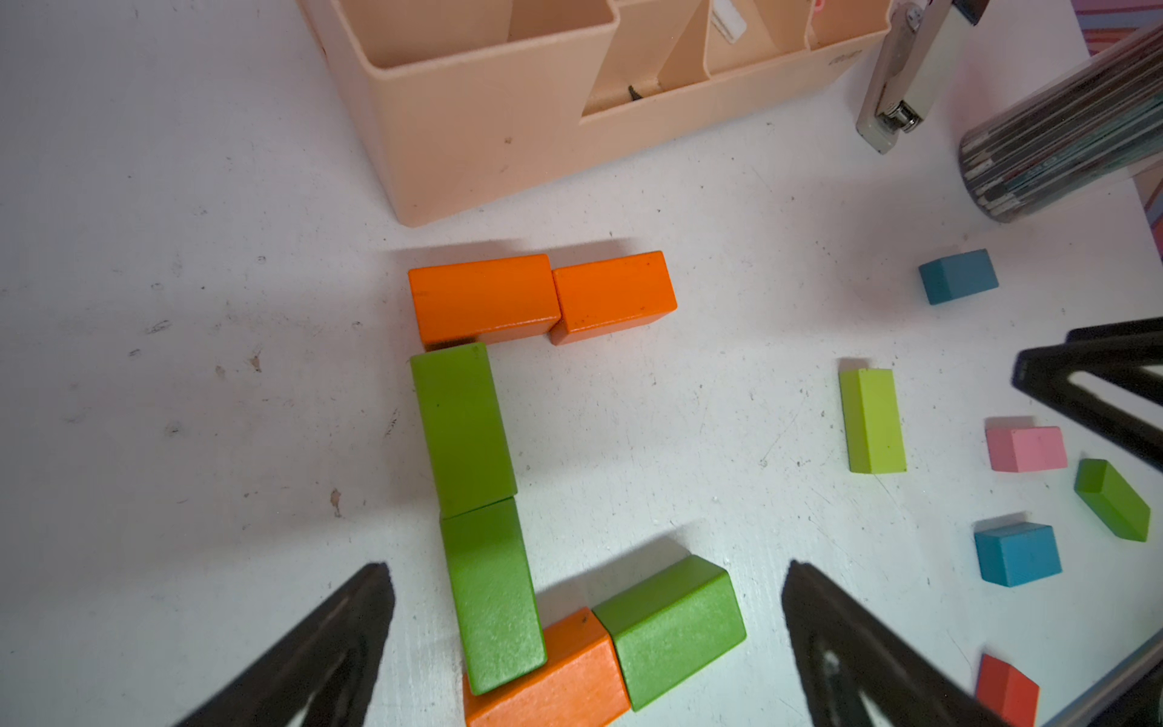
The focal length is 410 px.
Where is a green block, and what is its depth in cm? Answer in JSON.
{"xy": [672, 622], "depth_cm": 17.1}
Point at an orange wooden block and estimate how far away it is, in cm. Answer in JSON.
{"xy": [490, 301], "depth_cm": 16.8}
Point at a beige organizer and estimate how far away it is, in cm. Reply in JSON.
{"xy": [486, 89], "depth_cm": 12.9}
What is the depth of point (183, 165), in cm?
16.6
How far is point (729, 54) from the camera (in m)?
0.231
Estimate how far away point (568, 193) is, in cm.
21.8
